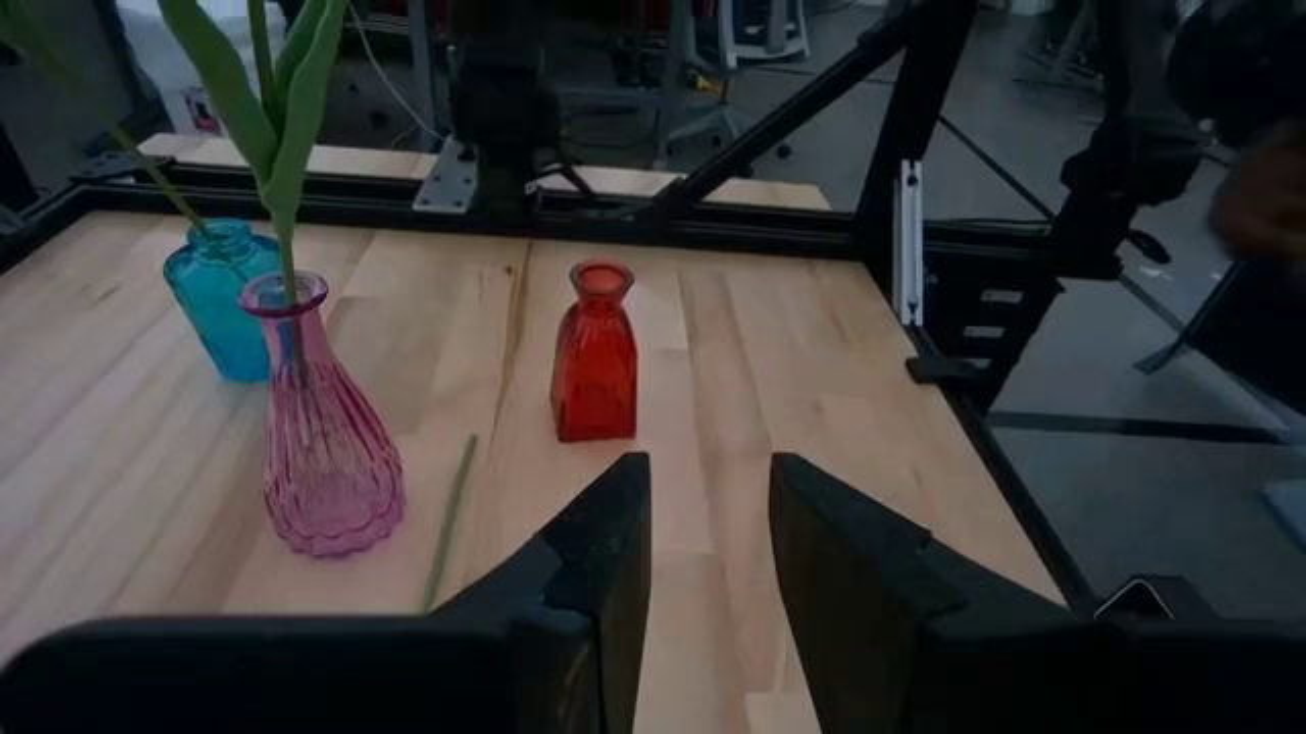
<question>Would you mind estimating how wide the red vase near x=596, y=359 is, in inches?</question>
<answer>Roughly 1.9 inches.</answer>
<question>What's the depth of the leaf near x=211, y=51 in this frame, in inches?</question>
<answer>Roughly 7.3 inches.</answer>
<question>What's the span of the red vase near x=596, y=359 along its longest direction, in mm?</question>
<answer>Roughly 116 millimeters.</answer>
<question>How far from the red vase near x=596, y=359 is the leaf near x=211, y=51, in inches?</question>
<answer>Roughly 9.8 inches.</answer>
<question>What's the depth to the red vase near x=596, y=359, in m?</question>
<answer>Roughly 0.402 meters.</answer>
